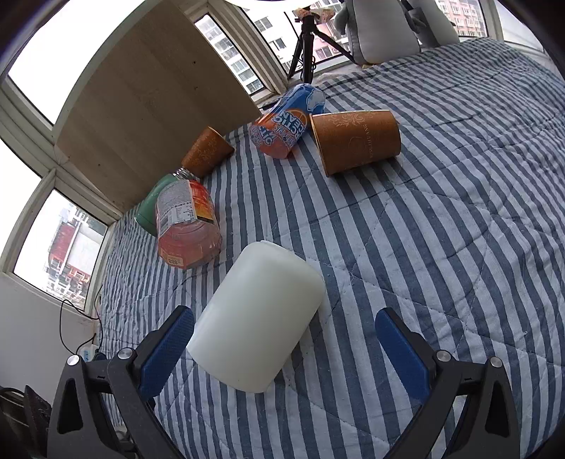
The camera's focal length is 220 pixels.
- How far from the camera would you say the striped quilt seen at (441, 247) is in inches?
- about 5.7 inches
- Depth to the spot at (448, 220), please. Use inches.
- about 5.9 inches
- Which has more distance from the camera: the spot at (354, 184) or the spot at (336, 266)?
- the spot at (354, 184)
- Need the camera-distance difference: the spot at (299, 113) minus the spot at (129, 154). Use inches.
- about -7.5 inches
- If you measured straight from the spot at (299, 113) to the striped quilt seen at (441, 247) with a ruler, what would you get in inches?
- about 9.6 inches
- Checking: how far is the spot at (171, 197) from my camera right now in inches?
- about 9.6 inches
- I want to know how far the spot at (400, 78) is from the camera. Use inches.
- about 10.6 inches
